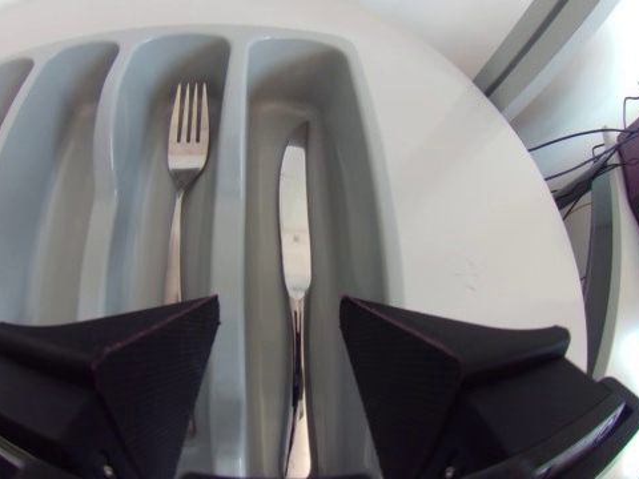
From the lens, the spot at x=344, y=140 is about 155 mm away.
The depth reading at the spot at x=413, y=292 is 177 mm.
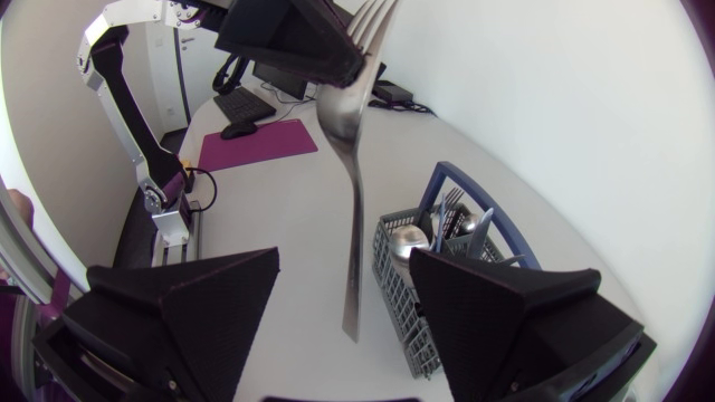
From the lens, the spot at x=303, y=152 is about 702 mm away.
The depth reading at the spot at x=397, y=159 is 707 mm.
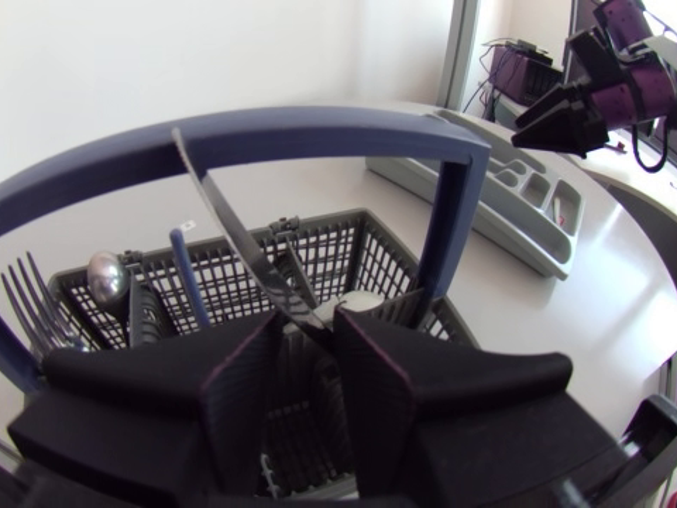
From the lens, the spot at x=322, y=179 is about 459 mm away.
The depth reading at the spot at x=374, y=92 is 904 mm.
